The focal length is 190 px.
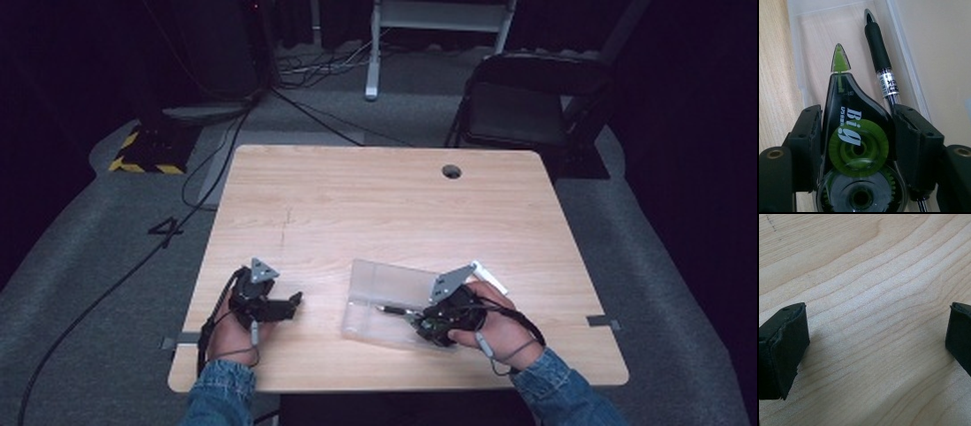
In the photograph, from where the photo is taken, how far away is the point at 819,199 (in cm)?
8.7

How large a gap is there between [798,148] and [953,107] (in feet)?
0.38

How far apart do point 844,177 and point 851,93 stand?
39 mm

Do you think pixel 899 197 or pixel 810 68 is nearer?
pixel 899 197

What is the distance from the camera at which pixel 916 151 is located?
0.250ft

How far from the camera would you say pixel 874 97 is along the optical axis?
14.2 centimetres

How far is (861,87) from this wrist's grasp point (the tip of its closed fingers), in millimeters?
37

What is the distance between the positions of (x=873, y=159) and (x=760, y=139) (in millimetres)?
87

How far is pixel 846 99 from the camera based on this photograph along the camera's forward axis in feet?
0.30

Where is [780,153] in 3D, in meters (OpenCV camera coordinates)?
(-0.030, 0.017, 0.065)

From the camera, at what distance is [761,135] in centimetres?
12.9

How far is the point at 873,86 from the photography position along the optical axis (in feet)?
0.47

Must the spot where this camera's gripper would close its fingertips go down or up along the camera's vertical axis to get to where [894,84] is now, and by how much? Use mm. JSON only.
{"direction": "up", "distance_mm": 22}

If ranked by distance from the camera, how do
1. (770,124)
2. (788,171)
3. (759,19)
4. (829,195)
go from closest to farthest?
(788,171), (829,195), (770,124), (759,19)

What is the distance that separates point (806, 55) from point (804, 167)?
0.337 ft

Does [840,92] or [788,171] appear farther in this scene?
[840,92]

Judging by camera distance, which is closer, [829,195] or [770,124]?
[829,195]

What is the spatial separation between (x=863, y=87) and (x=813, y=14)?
0.253 feet

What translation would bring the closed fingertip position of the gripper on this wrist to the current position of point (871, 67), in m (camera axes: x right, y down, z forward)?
(0.010, -0.036, 0.036)

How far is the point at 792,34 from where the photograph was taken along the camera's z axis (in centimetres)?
15.1

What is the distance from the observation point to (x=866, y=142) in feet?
0.30

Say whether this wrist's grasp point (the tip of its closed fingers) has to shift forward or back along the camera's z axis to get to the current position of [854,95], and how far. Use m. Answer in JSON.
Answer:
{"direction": "back", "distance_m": 0.019}

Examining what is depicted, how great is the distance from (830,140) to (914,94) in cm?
8.0

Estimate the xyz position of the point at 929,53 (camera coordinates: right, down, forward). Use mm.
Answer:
(49, -40, 155)

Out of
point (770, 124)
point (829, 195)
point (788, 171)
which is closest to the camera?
point (788, 171)

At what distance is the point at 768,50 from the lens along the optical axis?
5.77 inches

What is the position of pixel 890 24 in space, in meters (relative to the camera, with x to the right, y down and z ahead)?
(0.020, -0.066, 0.159)
